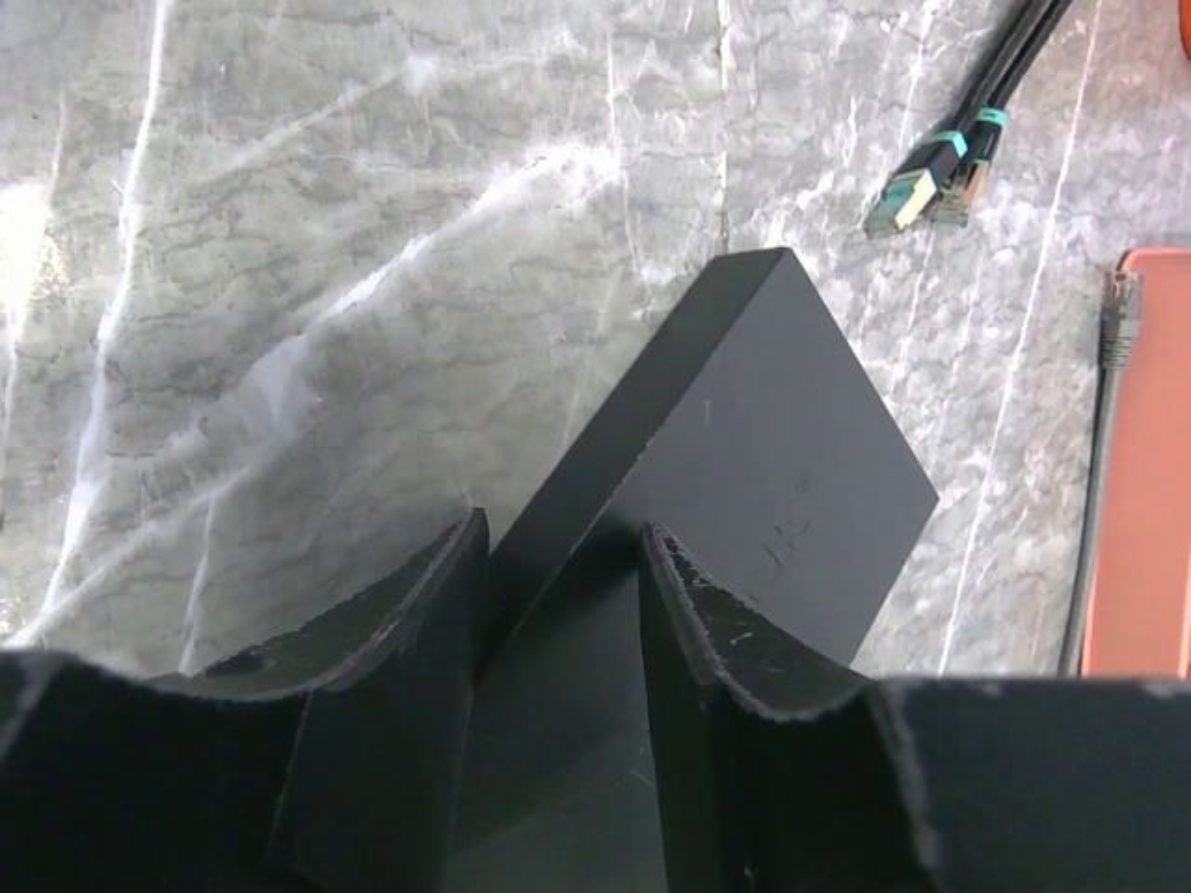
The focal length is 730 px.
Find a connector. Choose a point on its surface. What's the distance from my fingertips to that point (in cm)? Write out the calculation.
Where the fingertips would meet: at (563, 537), depth ≈ 14.9 cm
Connector: at (1123, 306), depth ≈ 31.5 cm
Forward = object depth - fingertip depth = 31.5 - 14.9 = 16.6 cm
Right of the fingertips ≈ 23.8 cm
Down from the fingertips ≈ -8.1 cm
Straight-line distance = √(forward² + right² + down²) = √(16.6² + 23.8² + (-8.1)²) = 30.1 cm
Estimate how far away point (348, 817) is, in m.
0.067
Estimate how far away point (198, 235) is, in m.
0.122
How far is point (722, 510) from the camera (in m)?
0.166
